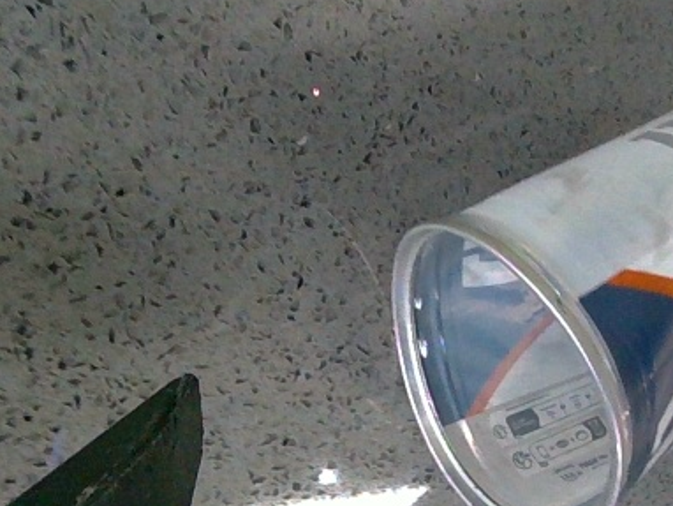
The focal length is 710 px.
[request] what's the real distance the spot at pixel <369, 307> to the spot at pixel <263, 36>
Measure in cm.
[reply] 7.1 centimetres
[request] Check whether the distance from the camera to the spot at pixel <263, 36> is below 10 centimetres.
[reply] No
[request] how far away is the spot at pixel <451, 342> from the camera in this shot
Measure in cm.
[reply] 16.7 centimetres
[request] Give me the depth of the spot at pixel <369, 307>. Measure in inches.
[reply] 7.2 inches
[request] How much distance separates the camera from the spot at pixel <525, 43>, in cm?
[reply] 19.8 centimetres
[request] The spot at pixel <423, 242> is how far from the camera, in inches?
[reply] 6.0 inches
